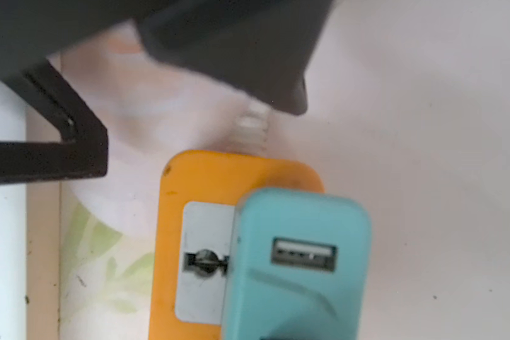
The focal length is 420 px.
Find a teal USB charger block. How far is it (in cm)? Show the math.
Pixel: (299, 243)
Edge pixels: (226, 292), (360, 312)
Apparent size = sqrt((360 - 226)^2 + (312 - 292)^2) = 135 px
Physical size ≈ 3.0 cm
Distance from the camera = focal length * physical size / apparent size = 420 * 3.0 / 135 = 9.3 cm
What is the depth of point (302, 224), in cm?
9.3
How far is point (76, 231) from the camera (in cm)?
15.7
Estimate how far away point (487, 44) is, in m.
0.154
